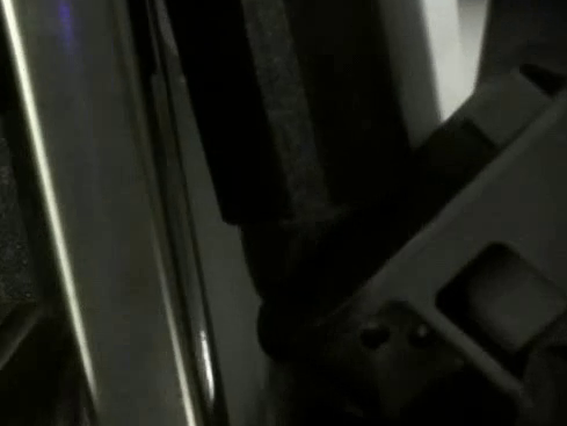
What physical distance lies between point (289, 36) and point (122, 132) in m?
0.037

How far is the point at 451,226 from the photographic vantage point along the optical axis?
0.487ft

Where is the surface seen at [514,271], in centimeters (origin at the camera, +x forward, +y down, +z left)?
(15.3, 1.0, -3.8)

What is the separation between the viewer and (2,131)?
88.4 centimetres

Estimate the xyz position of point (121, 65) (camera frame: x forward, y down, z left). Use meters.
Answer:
(0.126, -0.022, 0.024)

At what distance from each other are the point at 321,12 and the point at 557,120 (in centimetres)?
4.2

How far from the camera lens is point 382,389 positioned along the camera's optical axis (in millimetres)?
156

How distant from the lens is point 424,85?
18.2 cm

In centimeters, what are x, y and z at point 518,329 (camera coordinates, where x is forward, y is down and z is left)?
(15.4, 2.0, -3.9)

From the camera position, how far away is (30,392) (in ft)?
0.401

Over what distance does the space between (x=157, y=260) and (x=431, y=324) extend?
5.0 centimetres

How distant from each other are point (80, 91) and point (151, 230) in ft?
0.079

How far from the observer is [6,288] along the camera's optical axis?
0.931 m

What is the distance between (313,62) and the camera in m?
0.150

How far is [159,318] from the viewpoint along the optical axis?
135 mm

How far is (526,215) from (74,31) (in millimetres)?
79

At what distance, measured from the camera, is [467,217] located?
14.8 cm

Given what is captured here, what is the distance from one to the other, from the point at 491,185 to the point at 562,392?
0.038 metres
